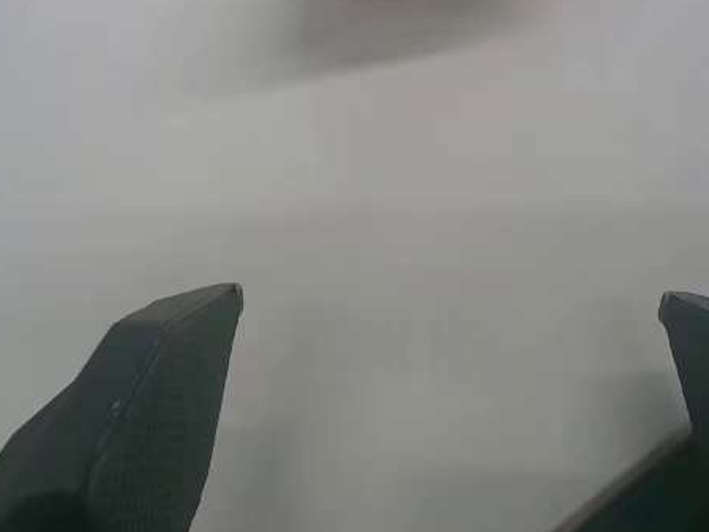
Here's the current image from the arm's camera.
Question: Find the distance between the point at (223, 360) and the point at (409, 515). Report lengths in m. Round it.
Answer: 0.04

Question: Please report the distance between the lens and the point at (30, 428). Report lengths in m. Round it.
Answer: 0.06

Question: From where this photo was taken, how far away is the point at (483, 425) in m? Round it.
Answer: 0.11

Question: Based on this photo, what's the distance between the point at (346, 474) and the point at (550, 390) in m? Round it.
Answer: 0.04

